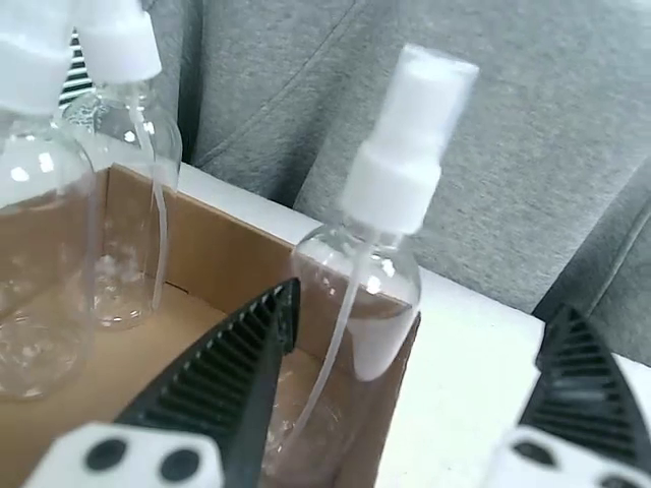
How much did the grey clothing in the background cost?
The photo can't show its price.
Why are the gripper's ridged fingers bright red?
The gripper's ridged fingers are black, not red.
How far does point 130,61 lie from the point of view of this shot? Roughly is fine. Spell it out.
six inches
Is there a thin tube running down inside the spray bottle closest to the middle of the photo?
Yes, a thin tube runs down inside it.
